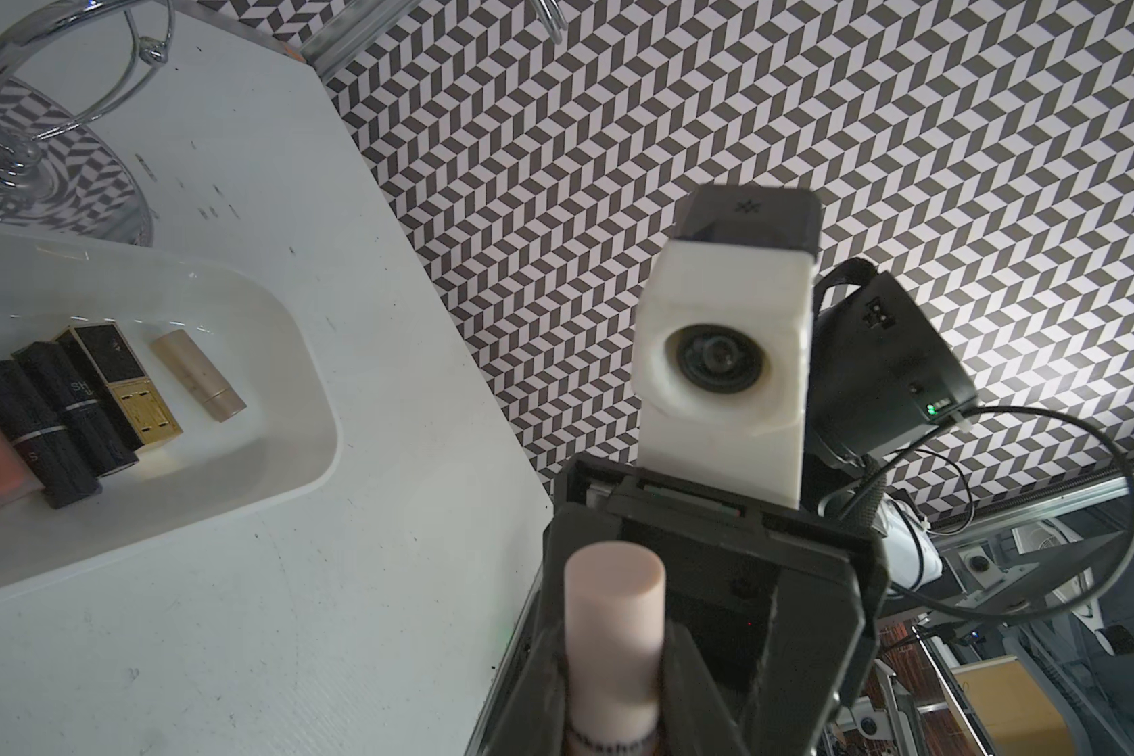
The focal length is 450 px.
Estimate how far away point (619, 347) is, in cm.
74.7
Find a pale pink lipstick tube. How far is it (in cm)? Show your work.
Position in the image: (612, 571)
Edges: (565, 648), (662, 648)
Span in the image = 662 - 565 = 97 px
True span ≈ 1.6 cm
Depth = focal length · true span / span in the image = 450 · 1.6 / 97 = 7.4 cm
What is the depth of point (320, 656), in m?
0.35
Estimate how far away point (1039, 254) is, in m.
0.61
